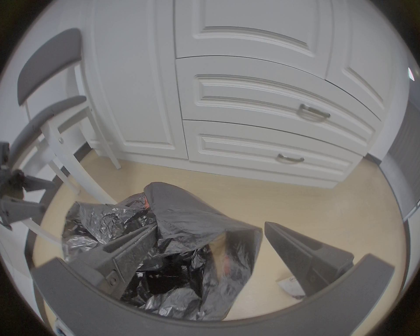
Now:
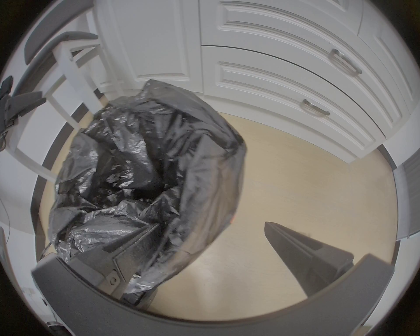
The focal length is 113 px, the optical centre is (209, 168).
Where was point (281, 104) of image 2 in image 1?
[258, 161]
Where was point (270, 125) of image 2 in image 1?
[251, 178]
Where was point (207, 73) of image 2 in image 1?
[190, 143]
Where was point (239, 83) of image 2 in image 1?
[219, 149]
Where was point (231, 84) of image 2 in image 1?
[212, 151]
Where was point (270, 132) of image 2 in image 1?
[253, 185]
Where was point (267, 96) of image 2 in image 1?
[245, 157]
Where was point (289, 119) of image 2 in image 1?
[267, 171]
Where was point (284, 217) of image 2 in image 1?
[277, 262]
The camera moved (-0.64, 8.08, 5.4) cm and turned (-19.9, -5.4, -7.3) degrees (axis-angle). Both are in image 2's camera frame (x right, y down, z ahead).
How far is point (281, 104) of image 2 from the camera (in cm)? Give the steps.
In image 1: (258, 161)
Lens distortion: too large to triangulate
Estimated depth ≈ 31.6 cm
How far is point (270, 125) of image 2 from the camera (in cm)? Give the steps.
In image 1: (251, 178)
Lens distortion: too large to triangulate
Estimated depth ≈ 41.9 cm
